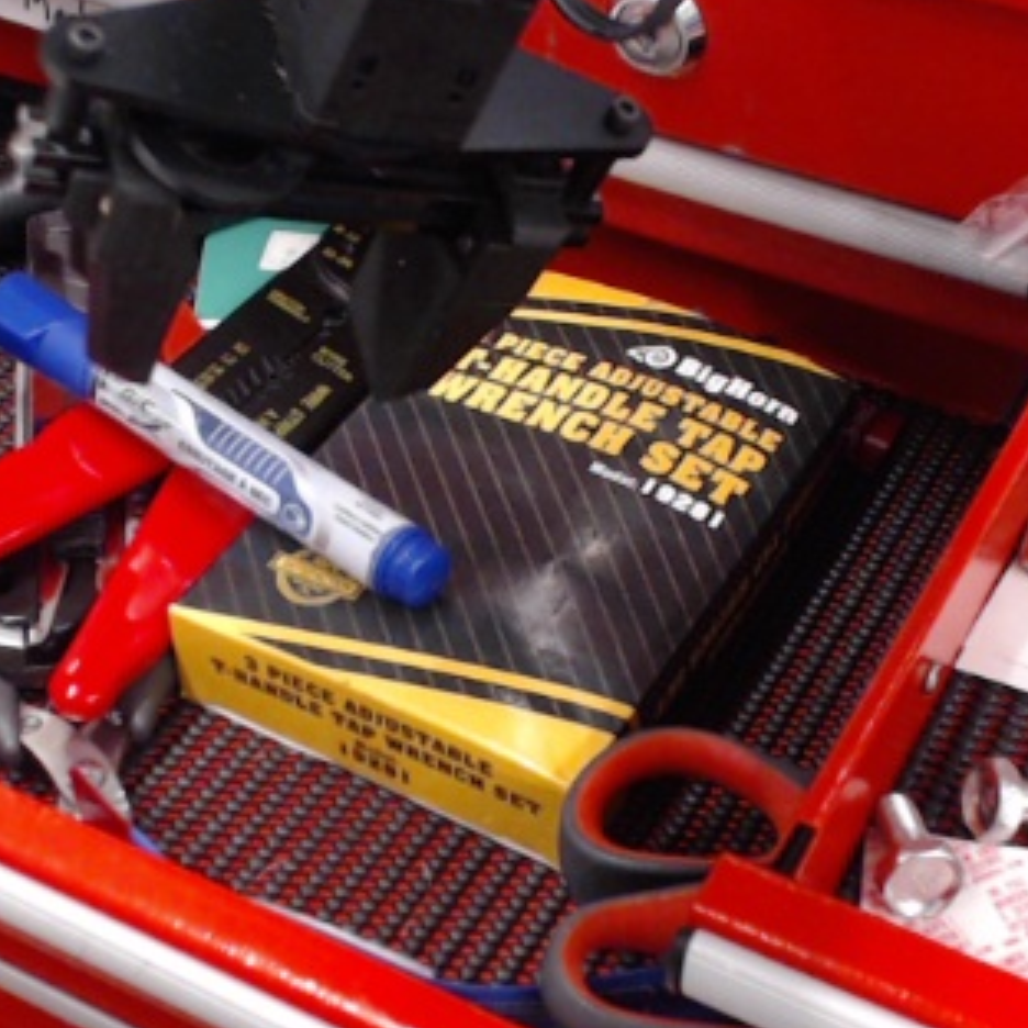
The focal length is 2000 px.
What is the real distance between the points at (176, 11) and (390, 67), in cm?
3.6
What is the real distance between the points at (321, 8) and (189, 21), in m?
0.025
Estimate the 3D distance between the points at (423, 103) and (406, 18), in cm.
1.9
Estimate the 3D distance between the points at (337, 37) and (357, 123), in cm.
1.8
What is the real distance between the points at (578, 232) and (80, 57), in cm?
9.8
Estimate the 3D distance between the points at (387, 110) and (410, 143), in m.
0.008
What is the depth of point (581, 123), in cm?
33.1
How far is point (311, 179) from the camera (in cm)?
32.6
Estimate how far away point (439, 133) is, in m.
0.313
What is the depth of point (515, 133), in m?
0.323
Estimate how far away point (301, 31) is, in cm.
30.1
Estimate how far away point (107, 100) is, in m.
0.296
